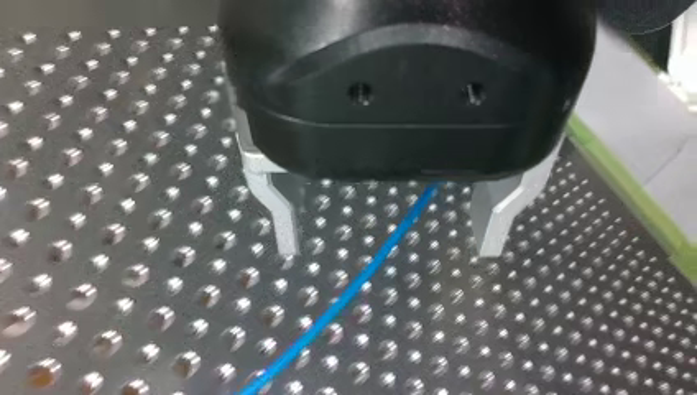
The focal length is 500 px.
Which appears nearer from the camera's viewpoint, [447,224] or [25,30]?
[25,30]

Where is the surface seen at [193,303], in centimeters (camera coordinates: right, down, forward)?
(-6.3, 3.6, 19.7)

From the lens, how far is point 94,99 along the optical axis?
23.0 cm

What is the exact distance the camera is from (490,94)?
0.08m

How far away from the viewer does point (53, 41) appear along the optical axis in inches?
9.38

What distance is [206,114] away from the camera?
0.26 m

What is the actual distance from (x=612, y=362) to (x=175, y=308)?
251mm

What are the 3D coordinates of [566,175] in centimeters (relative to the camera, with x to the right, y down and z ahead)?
(17.0, -3.0, 40.2)

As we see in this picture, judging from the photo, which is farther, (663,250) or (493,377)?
(663,250)

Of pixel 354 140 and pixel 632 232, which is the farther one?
pixel 632 232

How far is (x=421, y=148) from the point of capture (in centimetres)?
8.7

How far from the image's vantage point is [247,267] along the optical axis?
218mm

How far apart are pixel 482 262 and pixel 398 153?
21.8 centimetres

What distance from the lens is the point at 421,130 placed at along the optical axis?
0.275 feet

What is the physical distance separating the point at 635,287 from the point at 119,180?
33.9 centimetres

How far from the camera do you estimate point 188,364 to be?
18.3 centimetres

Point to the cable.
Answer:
[346,297]
